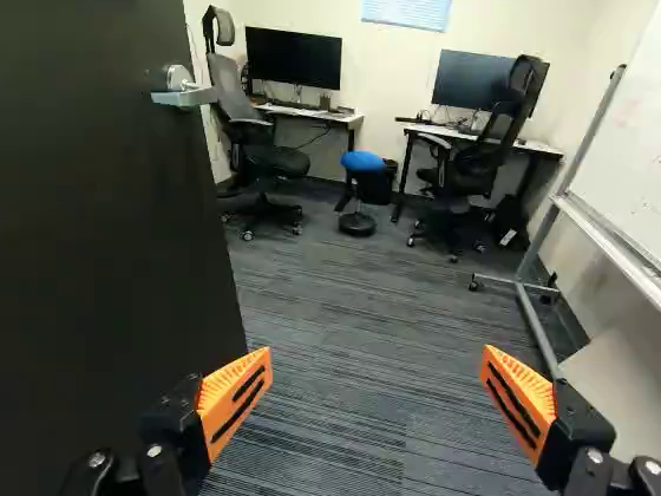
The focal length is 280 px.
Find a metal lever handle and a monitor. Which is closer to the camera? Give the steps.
Metal lever handle: pixel (184, 93), depth ≈ 48.3 cm
Monitor: pixel (294, 58), depth ≈ 230.3 cm
Comparison: 48.3 < 230.3
Answer: metal lever handle
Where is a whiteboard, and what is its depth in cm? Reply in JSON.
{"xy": [656, 174], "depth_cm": 89.3}
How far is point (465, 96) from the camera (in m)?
2.19
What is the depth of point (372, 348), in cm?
137.1
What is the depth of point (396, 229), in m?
2.47
